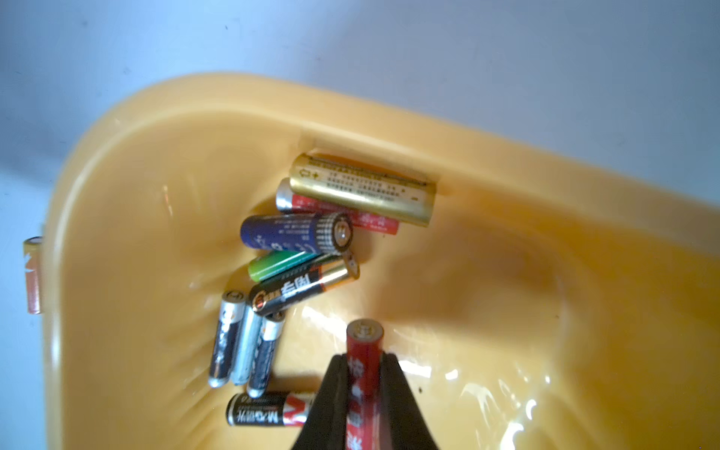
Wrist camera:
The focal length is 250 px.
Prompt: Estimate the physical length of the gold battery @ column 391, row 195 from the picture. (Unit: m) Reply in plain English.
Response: At full length, the gold battery @ column 391, row 195 measures close to 0.049 m.

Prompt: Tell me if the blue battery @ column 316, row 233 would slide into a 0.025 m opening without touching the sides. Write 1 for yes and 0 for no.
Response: 1

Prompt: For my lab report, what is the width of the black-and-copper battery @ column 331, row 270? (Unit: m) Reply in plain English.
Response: The breadth of the black-and-copper battery @ column 331, row 270 is about 0.013 m.

